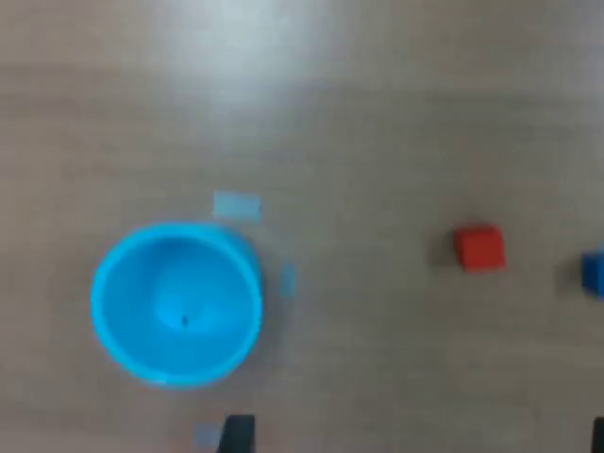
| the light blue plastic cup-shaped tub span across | 10 centimetres |
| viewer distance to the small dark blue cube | 38 centimetres |
